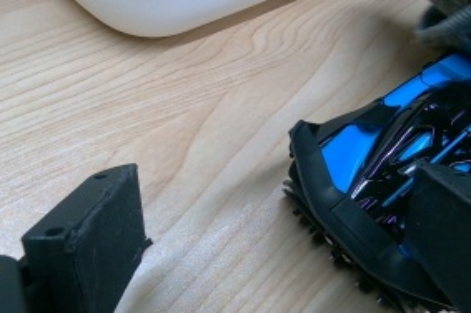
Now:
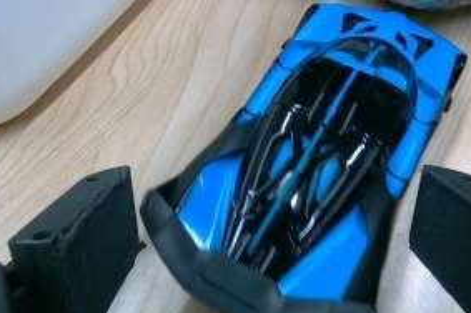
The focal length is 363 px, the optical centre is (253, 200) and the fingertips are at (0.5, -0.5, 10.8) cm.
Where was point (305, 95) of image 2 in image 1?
[451, 104]
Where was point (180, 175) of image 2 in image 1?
[323, 124]
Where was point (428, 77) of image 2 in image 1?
out of view
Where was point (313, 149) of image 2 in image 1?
[451, 148]
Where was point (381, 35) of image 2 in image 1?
out of view
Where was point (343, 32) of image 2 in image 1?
out of view
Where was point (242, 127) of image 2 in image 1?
[383, 109]
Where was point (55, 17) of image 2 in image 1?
out of view
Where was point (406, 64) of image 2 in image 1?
out of view
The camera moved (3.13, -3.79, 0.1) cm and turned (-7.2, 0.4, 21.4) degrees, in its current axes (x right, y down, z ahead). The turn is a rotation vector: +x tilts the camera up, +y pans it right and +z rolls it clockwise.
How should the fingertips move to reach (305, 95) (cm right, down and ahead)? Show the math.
In image 1: (451, 104)
Lens distortion: small
Corrected for the turn = (451, 104) rotated by (7.2, -0.4, -21.4) degrees = (399, -15)
Shift in y = -15 - 95 = -110 px
Pixels from centre = -15 - 200 = -215 px
Depth = (focal length * move down - pixels from centre * move ahead) / shift = (363 * (-3.79) - (-215) * 0.1) / (-110) = (-1375.77 - (-21.5)) / (-110) = -1354.27 / (-110) = 12.3 cm
Right of the camera = (x - centre x) * depth / focal length = (305 - 253) * 12.3 / 363 = 1.8 cm
Down from the camera = (y - centre y) * depth / focal length = (95 - 200) * 12.3 / 363 = -3.6 cm
Offset = (right, down, depth) - fingertips = (1.8, -3.6, 12.3) - (0.5, -0.5, 10.8) = (1.3, -3.1, 1.5) cm
Is that point where the fingertips would close? no
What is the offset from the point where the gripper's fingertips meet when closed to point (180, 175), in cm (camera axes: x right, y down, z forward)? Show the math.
In image 1: (323, 124)
Lens distortion: small
Corrected for the turn = (323, 124) rotated by (7.2, -0.4, -21.4) degrees = (281, 55)
Shift in y = 55 - 175 = -120 px
Pixels from centre = 55 - 200 = -145 px
Depth = (focal length * move down - pixels from centre * move ahead) / shift = (363 * (-3.79) - (-145) * 0.1) / (-120) = (-1375.77 - (-14.5)) / (-120) = -1361.27 / (-120) = 11.3 cm
Right of the camera = (x - centre x) * depth / focal length = (180 - 253) * 11.3 / 363 = -2.3 cm
Down from the camera = (y - centre y) * depth / focal length = (175 - 200) * 11.3 / 363 = -0.8 cm
Offset = (right, down, depth) - fingertips = (-2.3, -0.8, 11.3) - (0.5, -0.5, 10.8) = (-2.8, -0.3, 0.5) cm
Is that point where the fingertips would close? maybe
